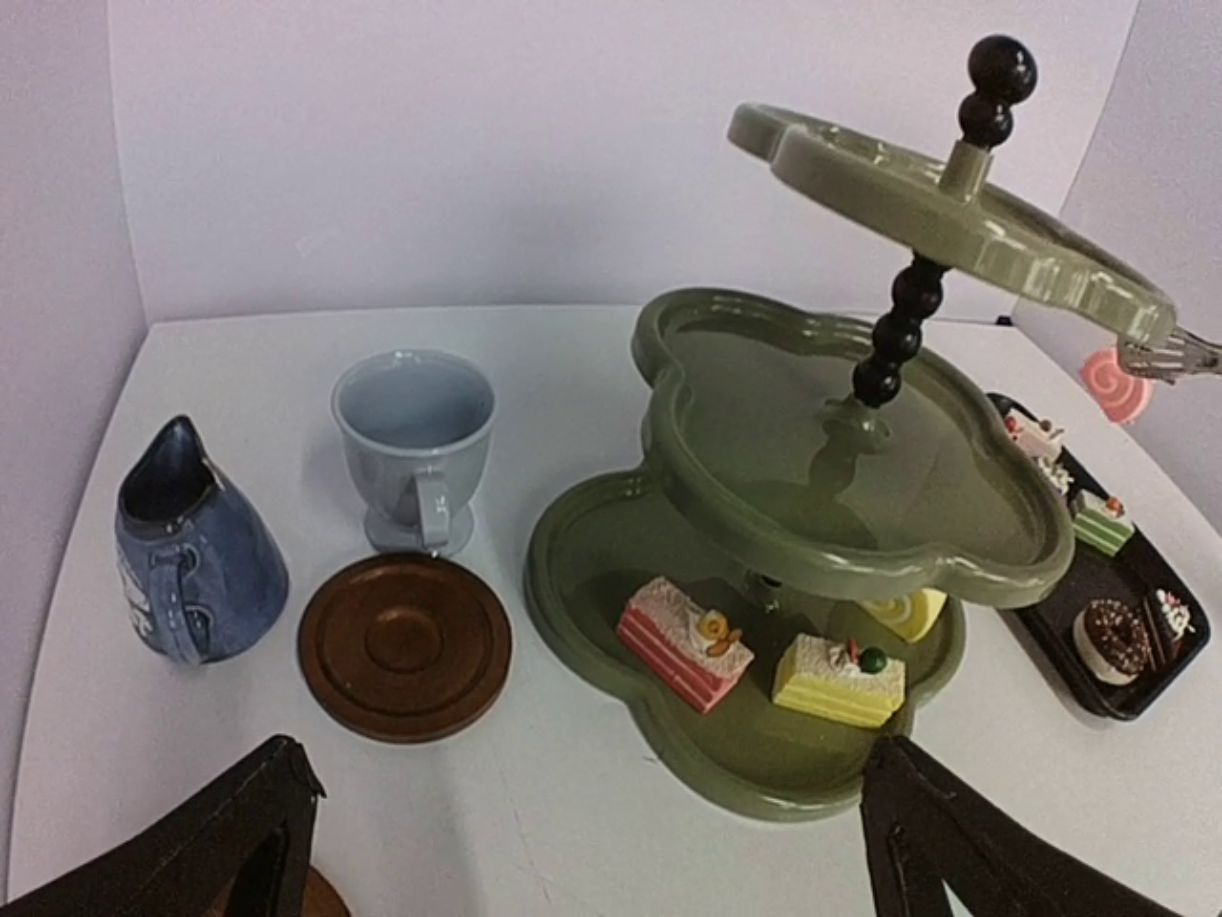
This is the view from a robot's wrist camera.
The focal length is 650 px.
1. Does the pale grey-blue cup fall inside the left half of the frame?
Yes.
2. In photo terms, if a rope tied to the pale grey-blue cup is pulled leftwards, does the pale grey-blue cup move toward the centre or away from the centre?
Away from the centre.
